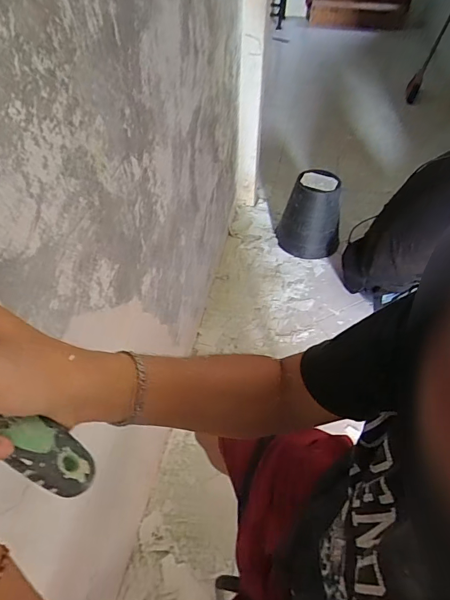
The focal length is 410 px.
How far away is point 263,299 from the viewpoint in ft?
4.866

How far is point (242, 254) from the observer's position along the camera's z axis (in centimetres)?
161.5

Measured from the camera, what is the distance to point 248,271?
5.131 ft

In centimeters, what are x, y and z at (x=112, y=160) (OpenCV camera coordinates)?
(-15.4, -19.1, 56.3)

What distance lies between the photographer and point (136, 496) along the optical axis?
3.404ft

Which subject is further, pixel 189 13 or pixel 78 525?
pixel 78 525

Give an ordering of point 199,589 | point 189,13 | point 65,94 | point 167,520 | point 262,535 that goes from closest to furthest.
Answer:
point 65,94 < point 262,535 < point 189,13 < point 199,589 < point 167,520

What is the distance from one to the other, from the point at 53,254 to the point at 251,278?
1.126m

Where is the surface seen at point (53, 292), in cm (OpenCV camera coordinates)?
(-19.4, -0.8, 46.6)

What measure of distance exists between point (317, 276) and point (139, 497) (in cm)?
96.5

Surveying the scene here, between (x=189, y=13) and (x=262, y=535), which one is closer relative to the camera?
(x=262, y=535)

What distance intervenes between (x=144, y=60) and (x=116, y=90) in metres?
0.111

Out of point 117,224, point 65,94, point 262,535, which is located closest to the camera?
point 65,94

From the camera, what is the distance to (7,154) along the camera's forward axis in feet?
1.185

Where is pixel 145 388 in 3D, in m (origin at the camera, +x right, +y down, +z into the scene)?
(-0.054, 0.061, 0.283)

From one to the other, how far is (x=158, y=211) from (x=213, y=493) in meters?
0.745

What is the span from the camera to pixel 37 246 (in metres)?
0.424

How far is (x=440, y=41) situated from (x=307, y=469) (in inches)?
97.17

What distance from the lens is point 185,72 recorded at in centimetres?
82.6

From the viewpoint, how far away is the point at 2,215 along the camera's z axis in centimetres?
36.8

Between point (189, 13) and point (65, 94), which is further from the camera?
point (189, 13)

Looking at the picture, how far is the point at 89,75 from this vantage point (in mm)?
472

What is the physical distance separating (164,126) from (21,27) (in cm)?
39.9
